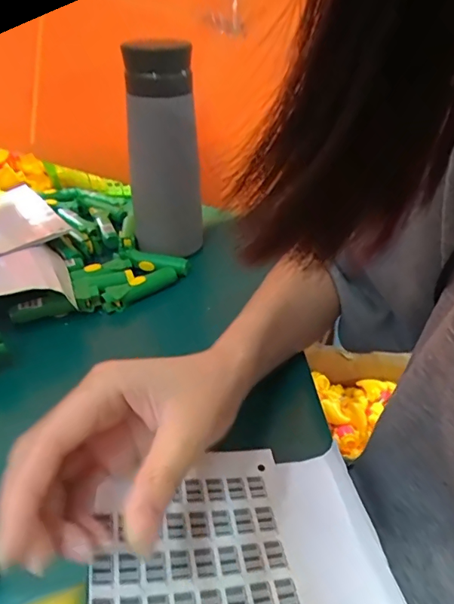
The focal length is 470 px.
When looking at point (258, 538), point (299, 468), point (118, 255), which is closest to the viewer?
point (258, 538)

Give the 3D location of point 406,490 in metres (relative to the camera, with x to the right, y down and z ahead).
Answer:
(0.115, 0.121, 0.302)

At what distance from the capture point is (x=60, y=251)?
1.622 ft

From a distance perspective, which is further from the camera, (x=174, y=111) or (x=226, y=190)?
(x=226, y=190)

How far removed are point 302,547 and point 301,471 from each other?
0.166ft

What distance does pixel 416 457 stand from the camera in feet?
0.94

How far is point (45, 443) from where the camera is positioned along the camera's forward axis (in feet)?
0.62

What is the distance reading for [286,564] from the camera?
252 millimetres

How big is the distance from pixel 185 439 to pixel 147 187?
13.60 inches

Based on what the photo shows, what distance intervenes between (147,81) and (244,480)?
1.135 ft

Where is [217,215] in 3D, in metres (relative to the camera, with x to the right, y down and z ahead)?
(-0.011, -0.101, 0.552)

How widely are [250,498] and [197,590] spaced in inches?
2.39

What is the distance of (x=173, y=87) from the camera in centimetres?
42.3

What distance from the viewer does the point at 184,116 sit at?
448 mm

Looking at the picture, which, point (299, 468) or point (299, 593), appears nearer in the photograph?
point (299, 593)

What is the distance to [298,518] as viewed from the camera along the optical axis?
0.27m

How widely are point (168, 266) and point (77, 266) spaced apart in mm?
93

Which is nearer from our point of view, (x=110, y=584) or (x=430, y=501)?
(x=110, y=584)

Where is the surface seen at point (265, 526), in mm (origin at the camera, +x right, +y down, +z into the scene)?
(22, 128, 267)

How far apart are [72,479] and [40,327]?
0.722ft

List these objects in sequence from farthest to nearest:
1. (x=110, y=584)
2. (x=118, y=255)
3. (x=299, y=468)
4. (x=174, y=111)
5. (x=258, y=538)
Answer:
(x=118, y=255)
(x=174, y=111)
(x=299, y=468)
(x=258, y=538)
(x=110, y=584)

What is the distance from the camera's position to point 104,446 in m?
0.24

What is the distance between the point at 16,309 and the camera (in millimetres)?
418
